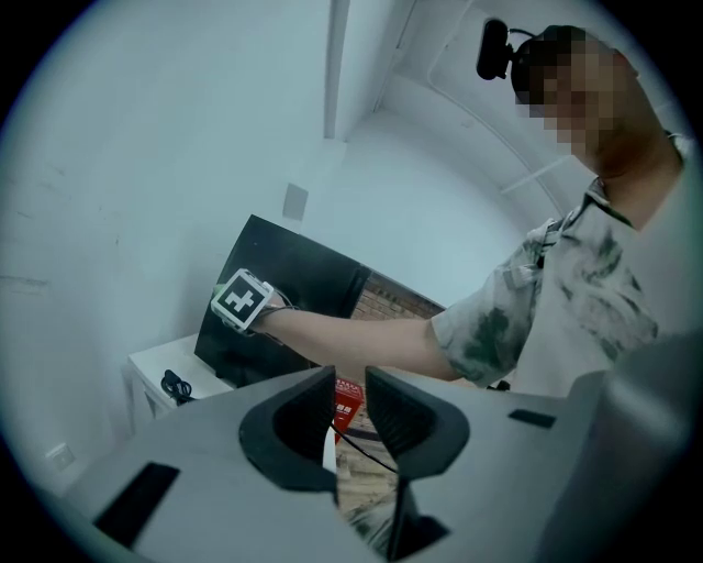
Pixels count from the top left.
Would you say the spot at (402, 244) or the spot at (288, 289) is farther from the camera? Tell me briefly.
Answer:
It's the spot at (402, 244).
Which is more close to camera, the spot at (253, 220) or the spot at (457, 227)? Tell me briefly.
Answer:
Pretty sure it's the spot at (253, 220).
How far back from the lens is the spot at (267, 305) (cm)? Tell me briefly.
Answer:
Around 24.7 cm.
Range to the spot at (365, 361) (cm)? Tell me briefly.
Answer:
20.6 cm or so.
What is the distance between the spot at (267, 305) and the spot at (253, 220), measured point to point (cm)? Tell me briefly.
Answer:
~33.8 cm
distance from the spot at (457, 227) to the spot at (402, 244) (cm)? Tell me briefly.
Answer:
About 65.0 cm, straight-line.
